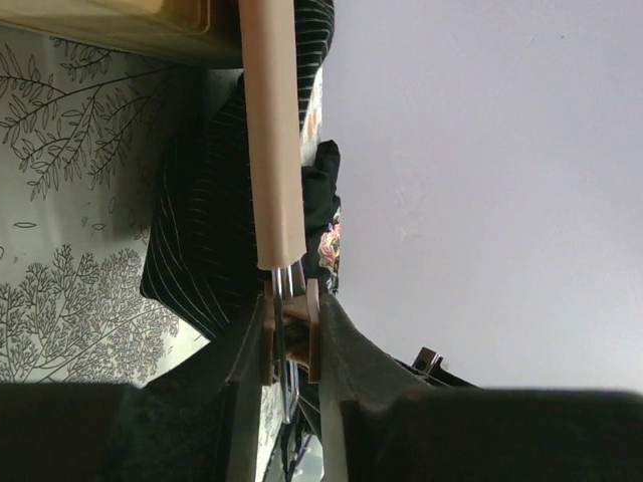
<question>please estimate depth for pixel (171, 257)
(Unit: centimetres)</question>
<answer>19 cm</answer>
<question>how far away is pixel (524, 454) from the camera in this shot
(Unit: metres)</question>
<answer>0.03 m</answer>
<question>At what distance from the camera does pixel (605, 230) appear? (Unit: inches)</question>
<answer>31 in</answer>
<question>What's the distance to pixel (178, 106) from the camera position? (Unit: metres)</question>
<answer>0.23 m</answer>
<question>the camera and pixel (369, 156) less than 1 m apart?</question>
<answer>Yes</answer>
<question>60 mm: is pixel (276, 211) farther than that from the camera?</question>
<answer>Yes</answer>
